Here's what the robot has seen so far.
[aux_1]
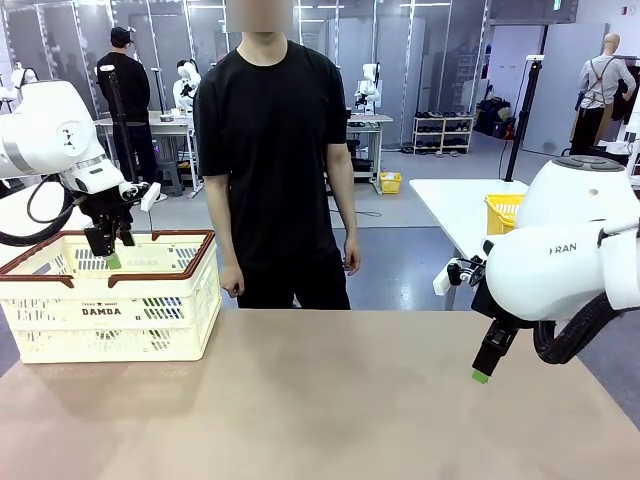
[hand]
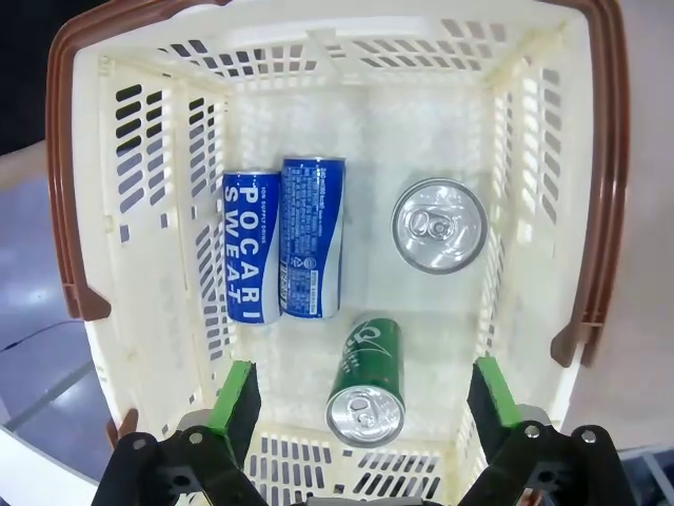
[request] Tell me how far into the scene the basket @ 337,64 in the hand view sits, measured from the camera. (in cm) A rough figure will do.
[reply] 24 cm
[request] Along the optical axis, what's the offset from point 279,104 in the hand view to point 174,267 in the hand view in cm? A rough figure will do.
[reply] -6 cm
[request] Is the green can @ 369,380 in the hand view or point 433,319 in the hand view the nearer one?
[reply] the green can @ 369,380 in the hand view
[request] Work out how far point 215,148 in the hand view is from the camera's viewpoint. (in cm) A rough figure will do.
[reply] 31 cm
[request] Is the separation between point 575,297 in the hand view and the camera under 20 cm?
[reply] yep
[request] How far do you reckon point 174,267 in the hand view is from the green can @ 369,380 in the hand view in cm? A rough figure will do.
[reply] 16 cm
